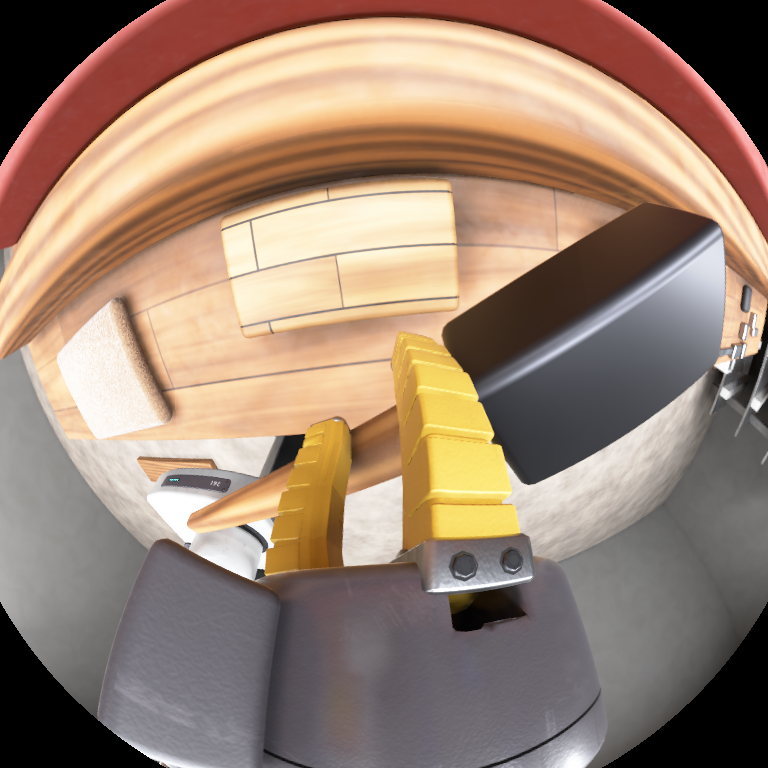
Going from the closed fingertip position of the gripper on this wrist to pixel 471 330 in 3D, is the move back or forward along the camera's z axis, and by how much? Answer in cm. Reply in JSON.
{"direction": "back", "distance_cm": 4.9}

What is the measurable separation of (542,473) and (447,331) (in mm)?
75

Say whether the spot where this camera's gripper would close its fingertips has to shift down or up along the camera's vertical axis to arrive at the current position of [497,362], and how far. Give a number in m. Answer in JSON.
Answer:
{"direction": "up", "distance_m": 0.023}

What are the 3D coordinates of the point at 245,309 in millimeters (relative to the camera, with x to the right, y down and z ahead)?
(-134, -72, 226)

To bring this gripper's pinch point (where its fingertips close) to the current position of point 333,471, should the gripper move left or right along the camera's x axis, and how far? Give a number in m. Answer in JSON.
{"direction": "left", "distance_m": 0.026}

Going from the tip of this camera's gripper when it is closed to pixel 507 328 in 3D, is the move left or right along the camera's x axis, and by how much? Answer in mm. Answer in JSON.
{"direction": "right", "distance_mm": 35}

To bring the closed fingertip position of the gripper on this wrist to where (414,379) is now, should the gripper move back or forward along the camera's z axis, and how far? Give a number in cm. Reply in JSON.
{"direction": "back", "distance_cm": 7.2}

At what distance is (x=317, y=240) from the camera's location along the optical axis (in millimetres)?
203

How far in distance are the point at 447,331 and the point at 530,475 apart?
71 millimetres

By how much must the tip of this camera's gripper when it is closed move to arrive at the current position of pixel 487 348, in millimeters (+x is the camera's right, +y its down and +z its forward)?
(27, -28, -62)

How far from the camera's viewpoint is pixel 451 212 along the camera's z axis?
0.196 m

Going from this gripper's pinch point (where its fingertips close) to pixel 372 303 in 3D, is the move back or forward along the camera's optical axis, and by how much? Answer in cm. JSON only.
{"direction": "forward", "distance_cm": 9.2}

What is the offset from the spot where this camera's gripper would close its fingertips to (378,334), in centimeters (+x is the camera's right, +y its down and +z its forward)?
(-1.1, -7.5, 16.8)

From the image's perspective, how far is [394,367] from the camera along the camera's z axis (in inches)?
4.37

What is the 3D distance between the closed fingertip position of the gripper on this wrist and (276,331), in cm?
16.4

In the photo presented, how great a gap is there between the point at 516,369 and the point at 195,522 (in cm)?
41.1

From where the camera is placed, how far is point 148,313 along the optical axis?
0.268 m

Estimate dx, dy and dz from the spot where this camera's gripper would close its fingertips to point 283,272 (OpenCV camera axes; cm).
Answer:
(-9.5, -11.8, 7.4)

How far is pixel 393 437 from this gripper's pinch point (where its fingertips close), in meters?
0.020

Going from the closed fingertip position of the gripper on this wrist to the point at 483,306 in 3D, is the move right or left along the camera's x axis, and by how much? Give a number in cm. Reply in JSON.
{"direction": "right", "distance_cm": 3.4}
